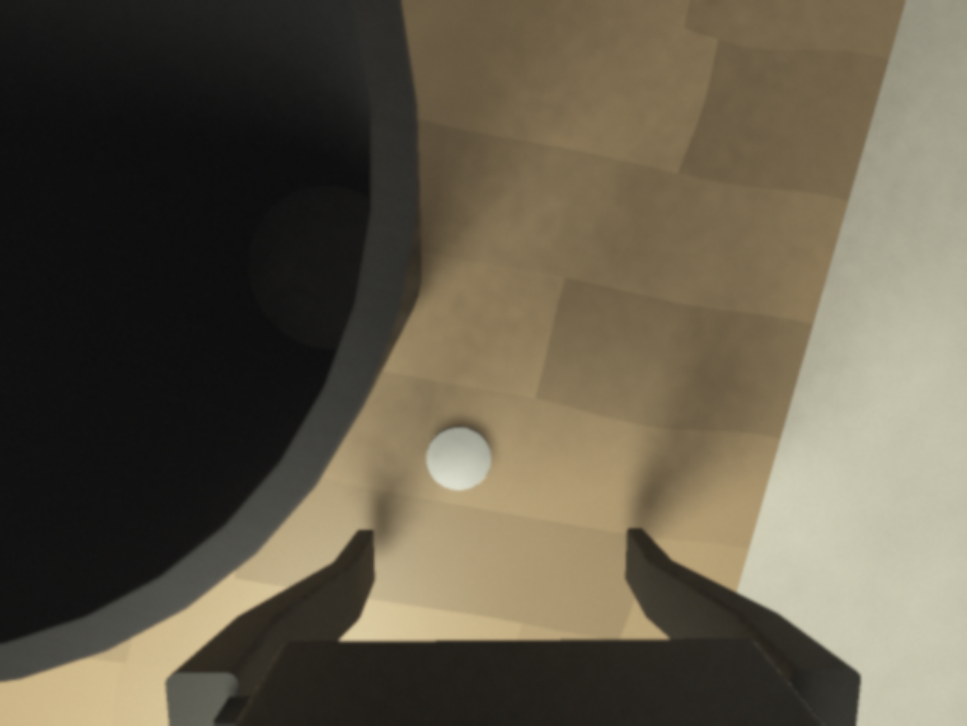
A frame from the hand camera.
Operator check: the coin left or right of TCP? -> Left
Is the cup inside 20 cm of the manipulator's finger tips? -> Yes
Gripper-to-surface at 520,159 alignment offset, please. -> 0.6 cm to the right, 12.4 cm up
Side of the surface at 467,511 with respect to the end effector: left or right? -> Left
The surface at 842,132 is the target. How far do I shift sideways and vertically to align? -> 10.5 cm to the right, 13.3 cm up
